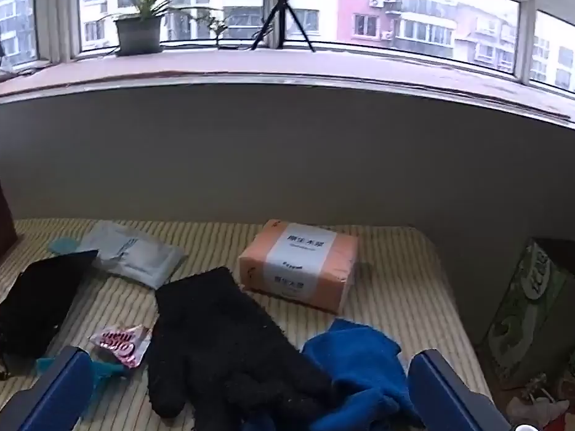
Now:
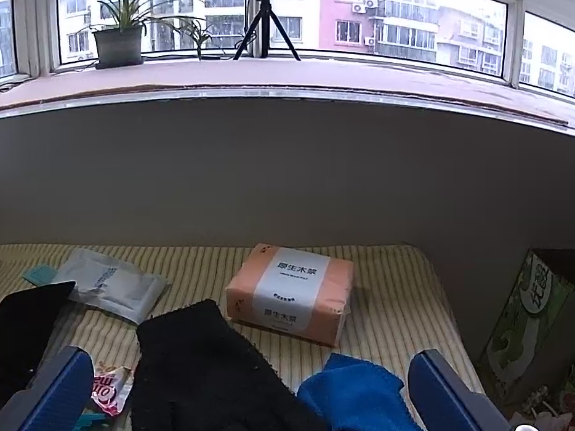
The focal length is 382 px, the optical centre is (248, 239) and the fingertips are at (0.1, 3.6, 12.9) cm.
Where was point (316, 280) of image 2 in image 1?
[322, 251]
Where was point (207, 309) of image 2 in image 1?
[221, 276]
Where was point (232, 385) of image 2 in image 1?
[242, 341]
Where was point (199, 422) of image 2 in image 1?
[209, 371]
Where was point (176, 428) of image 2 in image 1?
[188, 378]
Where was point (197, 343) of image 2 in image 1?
[210, 305]
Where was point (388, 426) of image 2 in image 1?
[384, 381]
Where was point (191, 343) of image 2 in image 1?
[205, 305]
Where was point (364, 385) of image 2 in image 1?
[363, 345]
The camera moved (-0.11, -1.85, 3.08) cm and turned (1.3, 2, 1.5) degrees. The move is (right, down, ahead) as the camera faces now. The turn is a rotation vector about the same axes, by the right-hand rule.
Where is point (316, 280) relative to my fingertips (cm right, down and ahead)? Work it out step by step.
Match in image 1: (322, 251)
Lens distortion: small
With the camera's turn undone = (322, 251) rotated by (-1.3, -2, -1.5) degrees = (309, 258)
Parallax in y = 258 − 280 = -22 px
Pixels from centre = 258 − 239 = 19 px
Depth = (focal length × move down − pixels from centre × move ahead) / parallax = (382 × (-1.85) − 19 × 3.08) / (-22) = (-706.7 − 58.52) / (-22) = -765.22 / (-22) = 34.8 cm
Right of the camera = (x − centre x) × depth / focal length = (316 − 248) × 34.8 / 382 = 6.2 cm
Down from the camera = (y − centre y) × depth / focal length = (280 − 239) × 34.8 / 382 = 3.7 cm
Offset = (right, down, depth) − fingertips = (6.2, 3.7, 34.8) − (0.1, 3.6, 12.9) = (6.1, 0.1, 21.9) cm
Between the fingers? no
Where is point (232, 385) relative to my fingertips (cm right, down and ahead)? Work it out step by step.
Match in image 1: (242, 341)
Lens distortion: too large to triangulate
Depth ≈ 27.2 cm
Right of the camera ≈ -1.2 cm
Down from the camera ≈ 11.0 cm
Offset = (right, down, depth) − fingertips = (-1.2, 11.0, 27.2) − (0.1, 3.6, 12.9) = (-1.3, 7.4, 14.3) cm
Between the fingers? no
